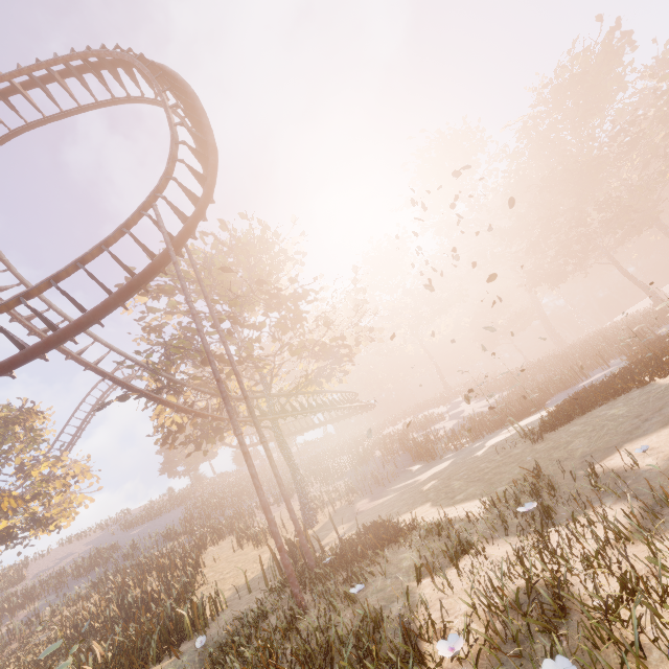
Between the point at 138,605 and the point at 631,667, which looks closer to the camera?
the point at 631,667

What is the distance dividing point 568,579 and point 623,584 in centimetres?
77

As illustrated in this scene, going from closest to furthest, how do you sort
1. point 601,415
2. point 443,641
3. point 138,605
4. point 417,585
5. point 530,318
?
1. point 443,641
2. point 417,585
3. point 601,415
4. point 138,605
5. point 530,318

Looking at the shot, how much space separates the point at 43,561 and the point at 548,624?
6365cm

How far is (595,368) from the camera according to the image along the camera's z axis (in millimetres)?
26641

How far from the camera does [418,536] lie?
24.9 feet

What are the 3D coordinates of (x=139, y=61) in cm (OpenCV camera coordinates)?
(-794, -1113, 1362)

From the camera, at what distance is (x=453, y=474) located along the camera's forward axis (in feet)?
42.9

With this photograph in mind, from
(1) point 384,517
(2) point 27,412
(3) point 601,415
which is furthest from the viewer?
(2) point 27,412

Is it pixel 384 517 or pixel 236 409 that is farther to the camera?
pixel 236 409

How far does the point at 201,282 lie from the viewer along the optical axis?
12031 millimetres

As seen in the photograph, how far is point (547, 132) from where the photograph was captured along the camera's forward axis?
1820 inches

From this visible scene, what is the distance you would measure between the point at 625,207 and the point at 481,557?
151 ft

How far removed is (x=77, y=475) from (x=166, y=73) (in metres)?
30.4

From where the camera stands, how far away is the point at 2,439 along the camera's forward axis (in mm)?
23734

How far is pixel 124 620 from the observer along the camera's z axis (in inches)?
614

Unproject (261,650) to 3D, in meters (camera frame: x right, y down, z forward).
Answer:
(-1.21, 5.25, 5.55)

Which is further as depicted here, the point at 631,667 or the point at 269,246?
the point at 269,246

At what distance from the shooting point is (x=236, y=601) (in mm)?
12094

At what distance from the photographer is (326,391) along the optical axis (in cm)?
2742

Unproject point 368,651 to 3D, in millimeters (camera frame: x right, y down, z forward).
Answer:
(427, 3990, 4207)

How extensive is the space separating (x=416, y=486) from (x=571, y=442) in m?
8.04

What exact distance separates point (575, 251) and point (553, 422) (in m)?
37.5
